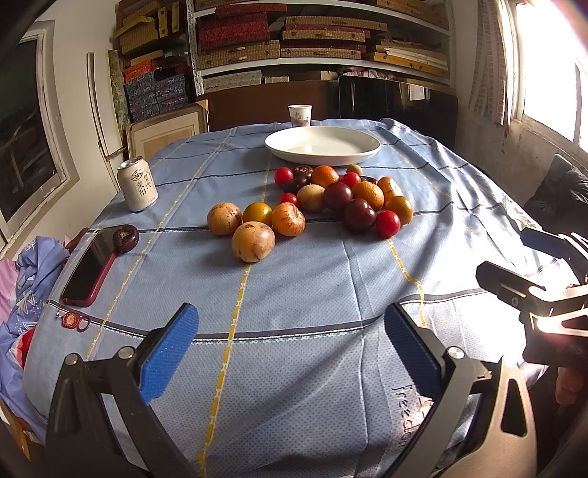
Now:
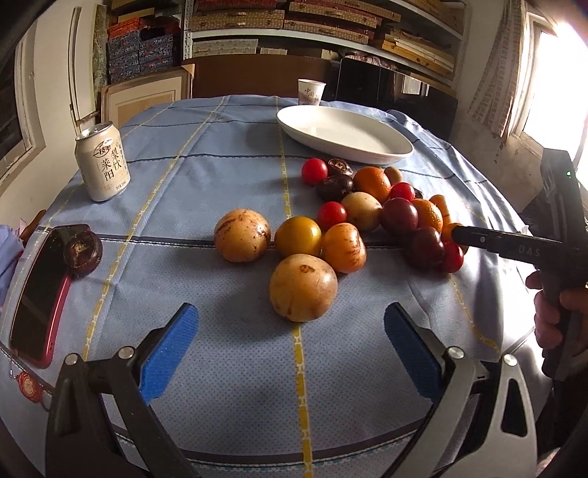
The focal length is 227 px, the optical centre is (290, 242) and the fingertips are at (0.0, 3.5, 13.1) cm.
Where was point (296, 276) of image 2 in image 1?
[242, 230]
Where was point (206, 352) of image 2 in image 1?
[193, 280]
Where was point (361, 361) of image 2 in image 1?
[282, 283]
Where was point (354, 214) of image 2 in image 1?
[304, 200]
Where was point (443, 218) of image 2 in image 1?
[384, 194]
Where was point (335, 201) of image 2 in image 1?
[290, 192]
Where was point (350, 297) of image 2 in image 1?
[291, 250]
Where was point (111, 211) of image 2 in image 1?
[145, 217]
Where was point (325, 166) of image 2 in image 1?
[290, 171]
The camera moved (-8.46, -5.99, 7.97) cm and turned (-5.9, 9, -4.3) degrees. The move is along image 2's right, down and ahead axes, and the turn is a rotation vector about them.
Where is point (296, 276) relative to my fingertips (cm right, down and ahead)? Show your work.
Match in image 1: (242, 230)
Lens distortion: small
Without the rotation = (242, 230) rotated by (5.9, -9, 4.3) degrees = (204, 200)
Parallax in x = 204 - 296 = -92 px
Pixels from centre = 204 - 290 = -86 px
Depth = (focal length * move right - pixels from centre * move ahead) / parallax = (227 * (-8.46) - (-86) * 7.97) / (-92) = (-1920.42 - (-685.42)) / (-92) = -1235 / (-92) = 13.4 cm
Right of the camera = (x - centre x) * depth / focal length = (296 - 290) * 13.4 / 227 = 0.4 cm
Down from the camera = (y - centre y) * depth / focal length = (276 - 242) * 13.4 / 227 = 2.0 cm
From the fingertips = (right, down, depth) - fingertips = (0.4, 2.0, 13.4) - (0.0, 3.5, 13.1) = (0.4, -1.5, 0.3) cm
Between the fingers? maybe
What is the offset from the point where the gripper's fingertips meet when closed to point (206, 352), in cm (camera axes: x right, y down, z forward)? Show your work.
Match in image 1: (193, 280)
Lens distortion: too large to triangulate
Estimated depth ≈ 12.3 cm
Right of the camera ≈ -5.3 cm
Down from the camera ≈ 6.9 cm
From the fingertips = (right, down, depth) - fingertips = (-5.3, 6.9, 12.3) - (0.0, 3.5, 13.1) = (-5.3, 3.4, -0.8) cm
Between the fingers? no
